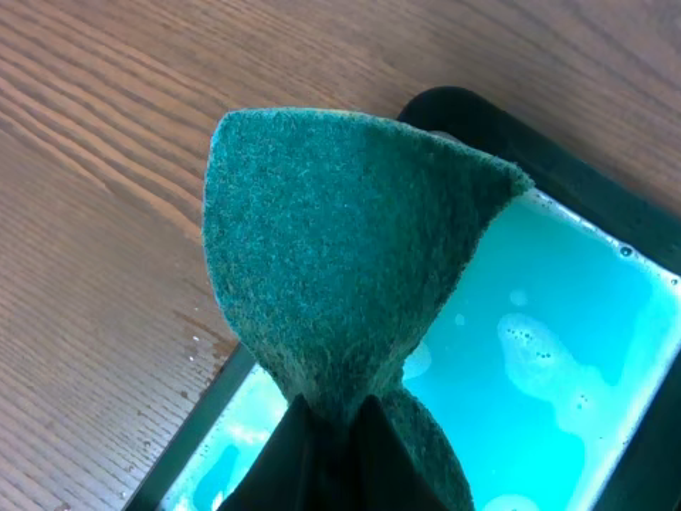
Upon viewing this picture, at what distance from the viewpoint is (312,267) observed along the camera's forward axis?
0.279 ft

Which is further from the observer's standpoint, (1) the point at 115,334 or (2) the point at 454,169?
(1) the point at 115,334

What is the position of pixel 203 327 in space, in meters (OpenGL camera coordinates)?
(-0.072, -0.038, -0.242)

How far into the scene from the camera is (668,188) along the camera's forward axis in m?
0.254

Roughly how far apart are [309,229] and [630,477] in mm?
225

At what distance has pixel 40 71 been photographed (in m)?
0.266

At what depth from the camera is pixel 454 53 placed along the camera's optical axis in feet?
0.880

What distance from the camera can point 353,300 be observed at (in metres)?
0.084

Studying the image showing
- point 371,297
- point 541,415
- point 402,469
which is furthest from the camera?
point 541,415

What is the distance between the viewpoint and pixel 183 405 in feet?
0.771

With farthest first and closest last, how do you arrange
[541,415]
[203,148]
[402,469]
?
[203,148] > [541,415] > [402,469]

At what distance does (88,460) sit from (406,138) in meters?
0.239

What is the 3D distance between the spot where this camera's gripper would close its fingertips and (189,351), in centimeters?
16.5

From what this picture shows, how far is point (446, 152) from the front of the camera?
83 millimetres

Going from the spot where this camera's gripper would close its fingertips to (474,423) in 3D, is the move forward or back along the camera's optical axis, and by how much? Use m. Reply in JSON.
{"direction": "forward", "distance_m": 0.135}

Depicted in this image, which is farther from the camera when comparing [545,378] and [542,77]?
[542,77]

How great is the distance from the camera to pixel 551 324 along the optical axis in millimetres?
237

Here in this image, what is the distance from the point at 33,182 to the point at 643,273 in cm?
33.4

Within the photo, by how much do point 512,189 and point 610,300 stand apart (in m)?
0.189

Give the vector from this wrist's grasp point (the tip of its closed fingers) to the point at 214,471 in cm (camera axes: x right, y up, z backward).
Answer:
(-6.0, -7.3, -13.0)

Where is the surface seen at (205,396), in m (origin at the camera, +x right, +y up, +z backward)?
(-0.068, -0.070, -0.229)

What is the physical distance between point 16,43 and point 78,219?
4.66 inches

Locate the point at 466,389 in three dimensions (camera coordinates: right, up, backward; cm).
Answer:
(6.3, -6.8, -23.3)

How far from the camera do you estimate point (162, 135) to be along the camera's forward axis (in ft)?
0.852

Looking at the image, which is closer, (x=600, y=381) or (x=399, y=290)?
(x=399, y=290)

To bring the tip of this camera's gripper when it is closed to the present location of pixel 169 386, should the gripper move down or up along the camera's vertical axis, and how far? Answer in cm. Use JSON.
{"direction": "down", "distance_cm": 3.4}

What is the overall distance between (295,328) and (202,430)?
0.169 meters
